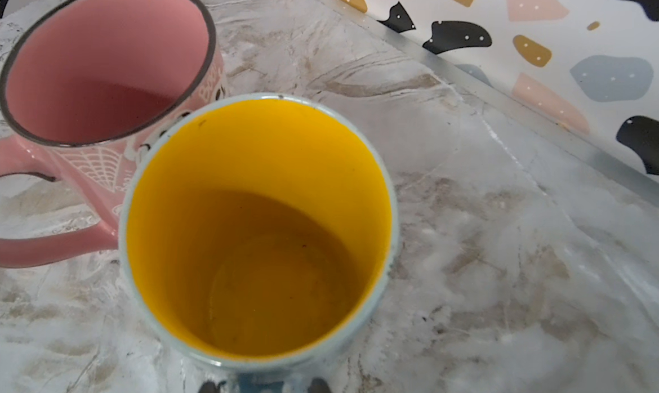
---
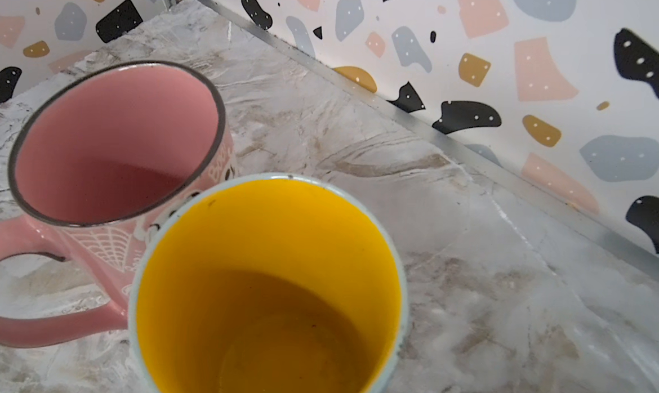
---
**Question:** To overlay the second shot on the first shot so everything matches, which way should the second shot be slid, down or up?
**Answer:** up

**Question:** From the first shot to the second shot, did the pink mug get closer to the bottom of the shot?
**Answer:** yes

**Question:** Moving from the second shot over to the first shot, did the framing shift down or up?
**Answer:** down

